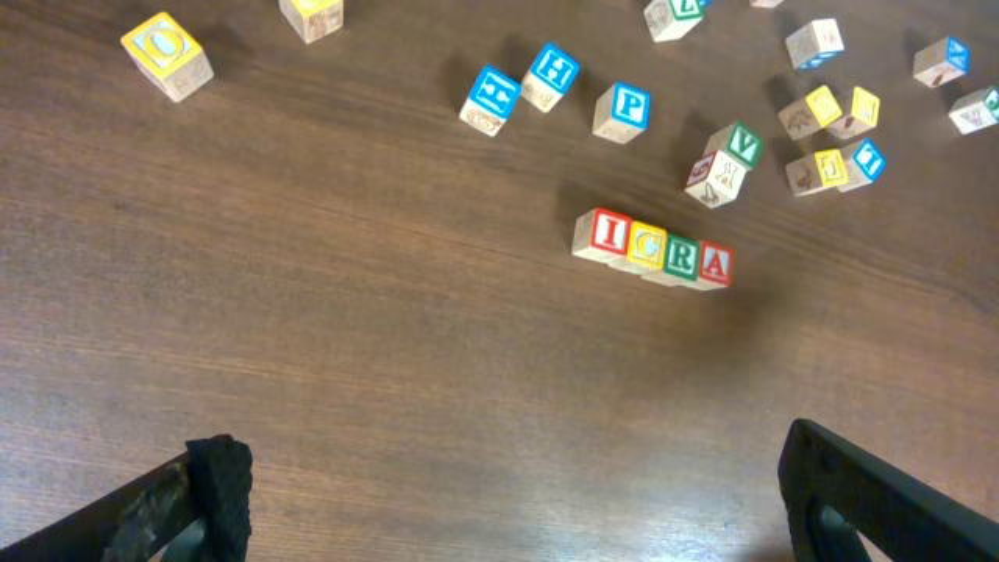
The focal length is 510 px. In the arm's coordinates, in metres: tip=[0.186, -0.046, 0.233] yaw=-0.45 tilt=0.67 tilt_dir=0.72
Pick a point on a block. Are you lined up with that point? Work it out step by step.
Block: pixel (167, 55)
Going straight down, the gripper lands at: (383, 388)
Offset right in the picture ≈ -0.133 m
Offset up in the picture ≈ 0.189 m
Picture right, in the arm's axes = (cos(yaw), sin(yaw)) = (cos(-0.45), sin(-0.45)) = (0.900, -0.435)
Picture up, in the arm's axes = (-sin(yaw), cos(yaw)) = (0.435, 0.900)
Move = offset right × picture right + offset up × picture up = -0.133 × (0.900, -0.435) + 0.189 × (0.435, 0.900) = (-0.037, 0.228) m
New position = tip + move = (0.186, -0.046) + (-0.037, 0.228) = (0.149, 0.182) m
Distance to move = √((-0.037)² + 0.228²) = 0.231 m
Lined up (within 0.02 m)? 0.231 ≥ 0.02, so no
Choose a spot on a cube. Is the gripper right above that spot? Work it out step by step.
Cube: pixel (553, 72)
Going straight down, the gripper lands at: (383, 388)
Offset right in the picture ≈ 0.105 m
Offset up in the picture ≈ 0.223 m
Picture right, in the arm's axes = (cos(yaw), sin(yaw)) = (cos(-0.45), sin(-0.45)) = (0.900, -0.435)
Picture up, in the arm's axes = (-sin(yaw), cos(yaw)) = (0.435, 0.900)
Move = offset right × picture right + offset up × picture up = 0.105 × (0.900, -0.435) + 0.223 × (0.435, 0.900) = (0.192, 0.155) m
New position = tip + move = (0.186, -0.046) + (0.192, 0.155) = (0.378, 0.109) m
Distance to move = √(0.192² + 0.155²) = 0.247 m
Lined up (within 0.02 m)? 0.247 ≥ 0.02, so no
